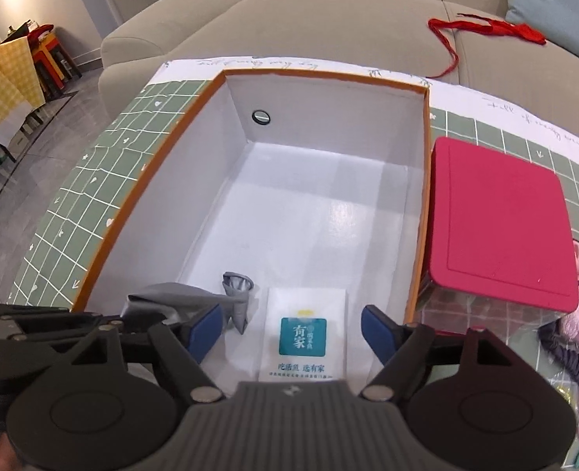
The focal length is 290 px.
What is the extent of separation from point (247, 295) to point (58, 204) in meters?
0.404

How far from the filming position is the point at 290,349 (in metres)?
0.229

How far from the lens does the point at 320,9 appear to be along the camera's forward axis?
2.002 feet

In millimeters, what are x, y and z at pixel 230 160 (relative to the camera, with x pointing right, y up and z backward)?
(-72, 91, -345)

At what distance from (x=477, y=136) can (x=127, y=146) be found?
1.774ft

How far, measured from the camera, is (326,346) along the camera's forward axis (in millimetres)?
226

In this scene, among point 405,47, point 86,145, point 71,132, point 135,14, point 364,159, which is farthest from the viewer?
point 135,14

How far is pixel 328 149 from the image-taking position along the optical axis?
1.116 ft

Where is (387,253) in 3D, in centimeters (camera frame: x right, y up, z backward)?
(9.5, -1.7, -27.5)

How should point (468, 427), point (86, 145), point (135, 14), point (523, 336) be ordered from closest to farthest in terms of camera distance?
1. point (468, 427)
2. point (523, 336)
3. point (86, 145)
4. point (135, 14)

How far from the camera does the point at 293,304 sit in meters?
0.248

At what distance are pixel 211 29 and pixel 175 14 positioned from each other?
0.193 meters

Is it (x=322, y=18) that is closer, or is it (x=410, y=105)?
(x=410, y=105)

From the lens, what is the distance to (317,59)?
48.6cm

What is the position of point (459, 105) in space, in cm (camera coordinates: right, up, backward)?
(26.3, 20.3, -36.8)

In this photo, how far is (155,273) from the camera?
0.836 feet

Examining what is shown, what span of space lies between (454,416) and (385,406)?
1.6 centimetres

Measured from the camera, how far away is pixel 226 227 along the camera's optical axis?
31.6 centimetres

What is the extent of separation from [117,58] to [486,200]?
3.351 ft

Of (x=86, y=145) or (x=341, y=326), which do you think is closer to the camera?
(x=341, y=326)

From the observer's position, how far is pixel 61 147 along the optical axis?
4.199 ft

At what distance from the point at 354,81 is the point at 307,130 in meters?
0.093

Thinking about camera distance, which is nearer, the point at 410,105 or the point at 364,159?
the point at 410,105
